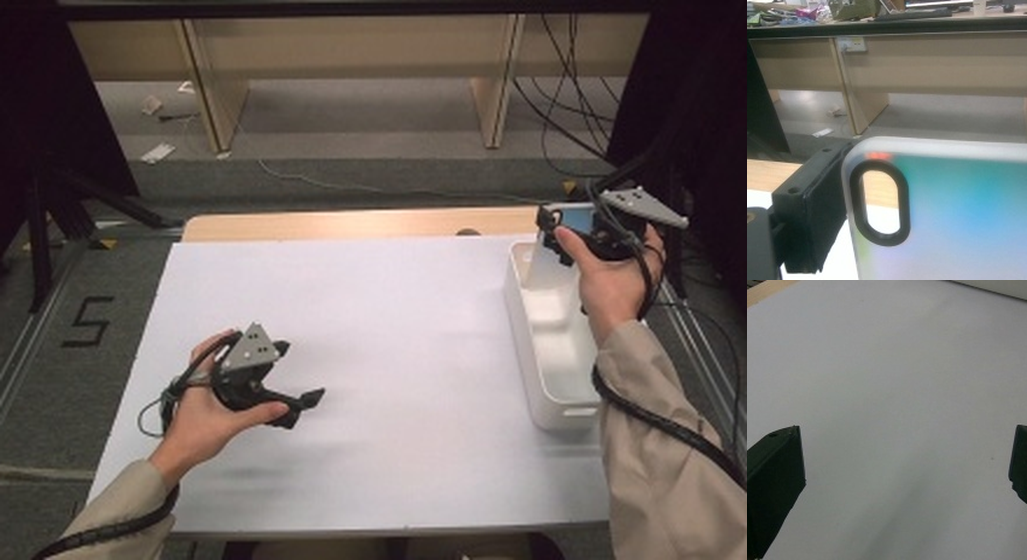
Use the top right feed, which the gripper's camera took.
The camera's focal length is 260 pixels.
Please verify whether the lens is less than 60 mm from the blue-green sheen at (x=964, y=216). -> no
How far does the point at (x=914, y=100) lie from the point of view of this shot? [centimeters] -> I'd say 234.5 cm.
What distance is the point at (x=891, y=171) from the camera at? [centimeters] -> 7.7 cm, roughly.
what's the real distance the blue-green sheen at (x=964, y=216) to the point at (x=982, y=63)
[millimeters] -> About 1471 mm apart.
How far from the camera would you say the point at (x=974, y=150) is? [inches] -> 2.7 in from the camera.
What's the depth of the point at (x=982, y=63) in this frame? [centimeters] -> About 138.3 cm from the camera.
